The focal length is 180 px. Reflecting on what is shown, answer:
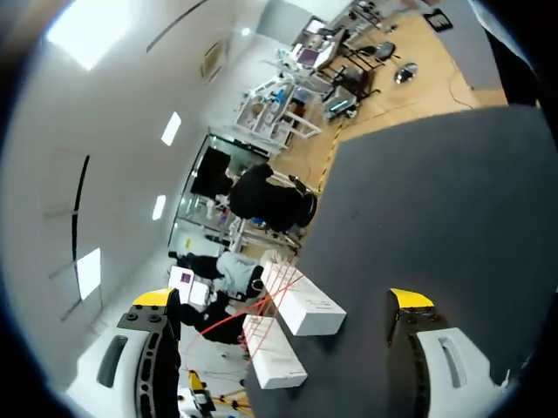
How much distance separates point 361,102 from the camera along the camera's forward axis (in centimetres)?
195.8

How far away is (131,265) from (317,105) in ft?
17.955

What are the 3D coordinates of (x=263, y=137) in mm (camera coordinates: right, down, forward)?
(-497, -1914, 4358)

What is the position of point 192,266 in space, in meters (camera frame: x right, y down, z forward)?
(-0.820, 0.487, 1.460)

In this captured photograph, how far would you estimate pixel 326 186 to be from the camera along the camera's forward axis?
612mm

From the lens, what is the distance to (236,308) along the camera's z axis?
3.526 metres

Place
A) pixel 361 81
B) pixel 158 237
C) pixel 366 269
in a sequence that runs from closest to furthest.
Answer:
pixel 366 269, pixel 361 81, pixel 158 237

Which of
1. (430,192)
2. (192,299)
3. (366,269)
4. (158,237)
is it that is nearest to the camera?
(430,192)

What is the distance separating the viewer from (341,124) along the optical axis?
229.6 cm

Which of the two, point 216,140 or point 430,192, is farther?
point 216,140

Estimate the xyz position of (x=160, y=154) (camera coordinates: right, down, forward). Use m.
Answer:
(-2.494, -1.187, 3.002)

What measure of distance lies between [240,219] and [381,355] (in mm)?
1916

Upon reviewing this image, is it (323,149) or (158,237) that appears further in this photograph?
(158,237)

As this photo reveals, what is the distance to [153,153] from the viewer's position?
8.643 feet

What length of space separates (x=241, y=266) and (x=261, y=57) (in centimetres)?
557.0

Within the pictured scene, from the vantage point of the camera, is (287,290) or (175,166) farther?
(175,166)

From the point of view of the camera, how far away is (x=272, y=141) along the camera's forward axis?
14.499ft

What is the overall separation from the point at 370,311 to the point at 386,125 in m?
1.750

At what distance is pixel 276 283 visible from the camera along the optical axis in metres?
0.449

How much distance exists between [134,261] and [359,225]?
471.9 cm

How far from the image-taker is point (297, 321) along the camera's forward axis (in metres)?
0.311

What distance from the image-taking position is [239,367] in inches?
81.05

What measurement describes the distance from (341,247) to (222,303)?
1653 millimetres
